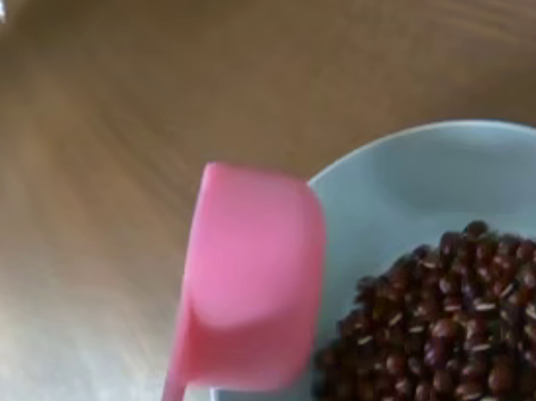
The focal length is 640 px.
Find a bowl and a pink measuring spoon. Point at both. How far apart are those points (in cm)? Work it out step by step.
Bowl: pixel (444, 173), depth ≈ 18.8 cm
Pink measuring spoon: pixel (252, 282), depth ≈ 11.7 cm
Offset across the image ≈ 7.0 cm
Depth offset = 18.8 - 11.7 = 7.1 cm
Straight-line distance = √(offset across the image² + depth offset²) = √(7.0² + 7.1²) = 10.0 cm
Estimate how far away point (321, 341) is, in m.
0.216
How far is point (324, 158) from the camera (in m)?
0.329
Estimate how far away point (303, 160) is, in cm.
33.9
